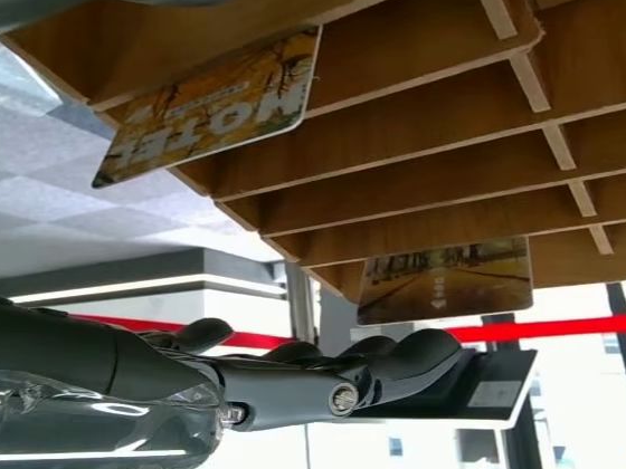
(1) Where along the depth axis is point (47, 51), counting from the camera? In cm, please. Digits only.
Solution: 12.3
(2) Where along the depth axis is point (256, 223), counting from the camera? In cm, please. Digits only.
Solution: 17.9
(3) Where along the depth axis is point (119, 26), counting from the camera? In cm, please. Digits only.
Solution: 13.4
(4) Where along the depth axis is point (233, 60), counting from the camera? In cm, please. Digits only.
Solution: 11.6
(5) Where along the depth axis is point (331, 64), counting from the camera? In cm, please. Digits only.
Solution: 12.8
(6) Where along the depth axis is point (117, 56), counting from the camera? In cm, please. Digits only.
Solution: 13.1
